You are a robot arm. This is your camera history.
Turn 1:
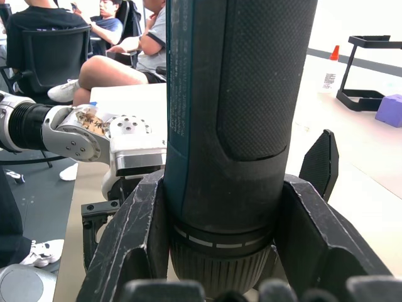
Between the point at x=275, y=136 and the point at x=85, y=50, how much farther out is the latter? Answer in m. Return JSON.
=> {"value_m": 1.402}
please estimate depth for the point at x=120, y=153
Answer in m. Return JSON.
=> {"value_m": 0.222}
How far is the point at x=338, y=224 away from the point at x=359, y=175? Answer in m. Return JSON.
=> {"value_m": 0.339}
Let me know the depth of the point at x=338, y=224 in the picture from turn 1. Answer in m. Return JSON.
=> {"value_m": 0.061}
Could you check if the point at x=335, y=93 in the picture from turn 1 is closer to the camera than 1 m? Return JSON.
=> {"value": true}
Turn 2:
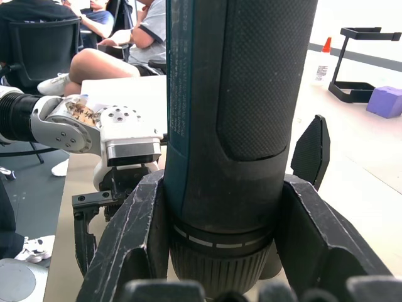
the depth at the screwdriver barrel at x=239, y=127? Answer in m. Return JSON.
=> {"value_m": 0.060}
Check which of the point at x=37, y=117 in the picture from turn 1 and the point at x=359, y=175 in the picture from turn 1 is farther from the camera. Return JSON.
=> {"value": "point at x=359, y=175 in the picture from turn 1"}
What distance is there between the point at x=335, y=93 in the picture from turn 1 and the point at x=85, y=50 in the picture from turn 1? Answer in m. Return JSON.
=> {"value_m": 1.407}
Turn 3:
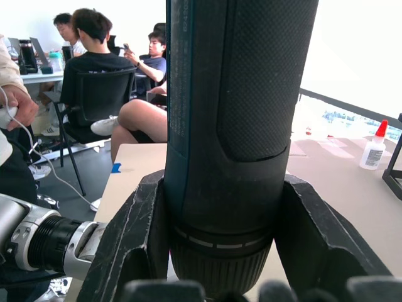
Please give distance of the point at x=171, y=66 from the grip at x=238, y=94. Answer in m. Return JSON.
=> {"value_m": 0.020}
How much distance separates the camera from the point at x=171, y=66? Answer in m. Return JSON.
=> {"value_m": 0.064}
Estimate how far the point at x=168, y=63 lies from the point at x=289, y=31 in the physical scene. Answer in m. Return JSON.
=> {"value_m": 0.031}
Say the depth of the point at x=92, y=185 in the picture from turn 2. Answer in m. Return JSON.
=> {"value_m": 0.304}
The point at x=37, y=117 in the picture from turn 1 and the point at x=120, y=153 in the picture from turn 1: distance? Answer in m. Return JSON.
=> {"value_m": 0.141}
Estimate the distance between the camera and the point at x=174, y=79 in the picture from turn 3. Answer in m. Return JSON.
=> {"value_m": 0.063}
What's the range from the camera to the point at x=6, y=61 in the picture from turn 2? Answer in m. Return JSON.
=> {"value_m": 1.232}
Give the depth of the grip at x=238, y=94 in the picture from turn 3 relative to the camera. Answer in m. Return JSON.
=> {"value_m": 0.057}
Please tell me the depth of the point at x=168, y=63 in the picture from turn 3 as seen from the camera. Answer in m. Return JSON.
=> {"value_m": 0.066}
